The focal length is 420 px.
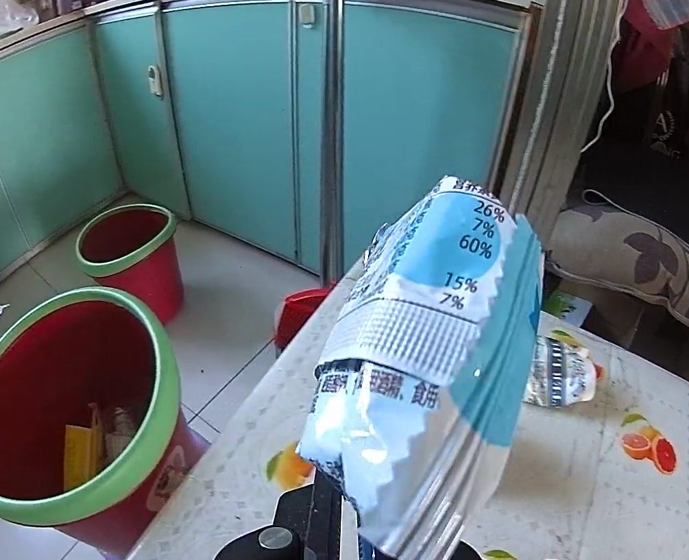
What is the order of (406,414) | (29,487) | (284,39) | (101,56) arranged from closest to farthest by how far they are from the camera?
(406,414), (29,487), (284,39), (101,56)

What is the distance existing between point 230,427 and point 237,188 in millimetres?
854

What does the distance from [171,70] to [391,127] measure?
2.073ft

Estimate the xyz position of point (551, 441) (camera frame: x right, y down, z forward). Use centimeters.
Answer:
(18.4, 13.6, 32.1)

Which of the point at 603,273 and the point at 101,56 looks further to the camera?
the point at 101,56

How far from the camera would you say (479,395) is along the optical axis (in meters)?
0.06

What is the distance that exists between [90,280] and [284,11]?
919 mm

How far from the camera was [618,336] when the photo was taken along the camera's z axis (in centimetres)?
68.0

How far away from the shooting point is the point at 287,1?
679 millimetres

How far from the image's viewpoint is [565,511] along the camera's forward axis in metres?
0.27

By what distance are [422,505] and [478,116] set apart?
680mm

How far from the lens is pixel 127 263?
79.3 centimetres

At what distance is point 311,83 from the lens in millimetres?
771

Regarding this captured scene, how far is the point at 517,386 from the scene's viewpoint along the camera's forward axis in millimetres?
66

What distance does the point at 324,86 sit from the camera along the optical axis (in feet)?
2.01

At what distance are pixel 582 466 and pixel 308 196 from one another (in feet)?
2.58

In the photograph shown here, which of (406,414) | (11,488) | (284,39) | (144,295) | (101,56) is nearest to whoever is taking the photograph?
(406,414)

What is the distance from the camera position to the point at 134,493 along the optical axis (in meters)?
0.28

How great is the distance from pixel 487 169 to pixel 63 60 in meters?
1.27

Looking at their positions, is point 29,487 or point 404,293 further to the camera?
point 29,487

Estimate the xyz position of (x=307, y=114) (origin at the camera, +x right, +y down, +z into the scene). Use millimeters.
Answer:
(-74, -341, 821)

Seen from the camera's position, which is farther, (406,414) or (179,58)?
(179,58)

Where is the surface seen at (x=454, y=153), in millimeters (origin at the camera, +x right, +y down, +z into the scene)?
(188, -223, 694)
